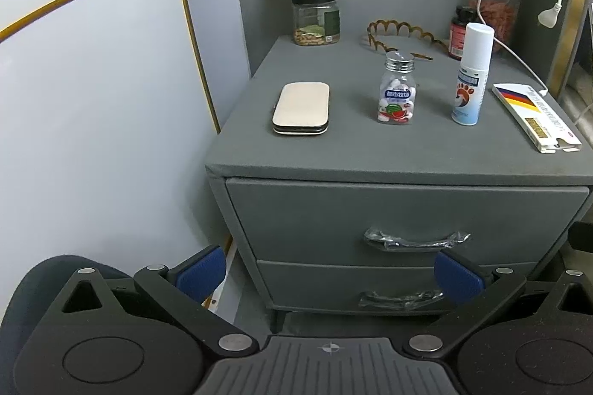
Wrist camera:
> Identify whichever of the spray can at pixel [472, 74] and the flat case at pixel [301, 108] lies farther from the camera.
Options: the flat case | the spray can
the flat case
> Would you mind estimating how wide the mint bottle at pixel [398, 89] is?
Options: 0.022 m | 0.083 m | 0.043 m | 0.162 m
0.043 m
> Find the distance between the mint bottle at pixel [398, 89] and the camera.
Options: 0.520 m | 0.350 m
0.350 m
